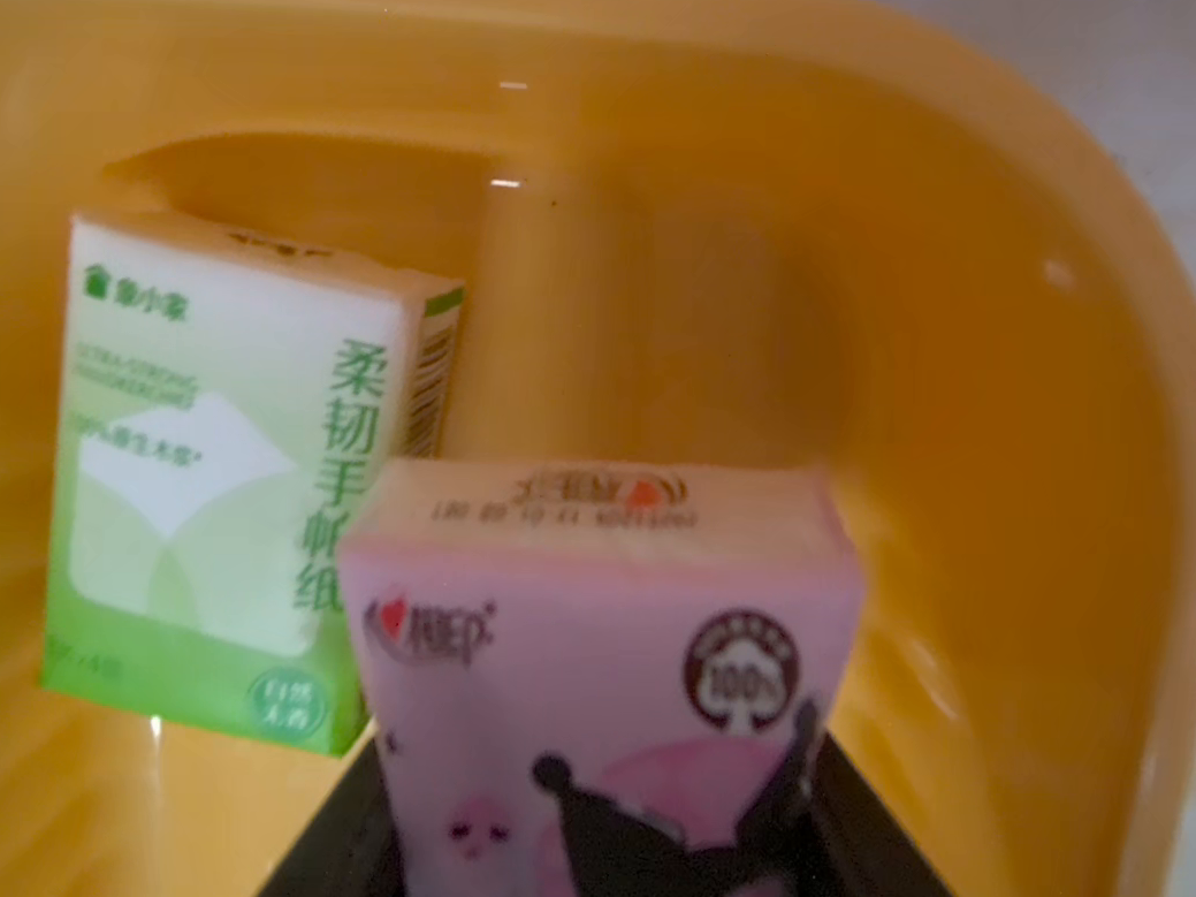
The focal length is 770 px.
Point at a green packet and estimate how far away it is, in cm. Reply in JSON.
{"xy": [254, 352], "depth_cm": 11.0}
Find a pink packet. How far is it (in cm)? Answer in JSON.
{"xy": [600, 622], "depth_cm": 6.6}
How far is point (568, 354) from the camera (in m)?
0.138
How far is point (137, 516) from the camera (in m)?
0.116
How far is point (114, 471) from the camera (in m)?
0.114
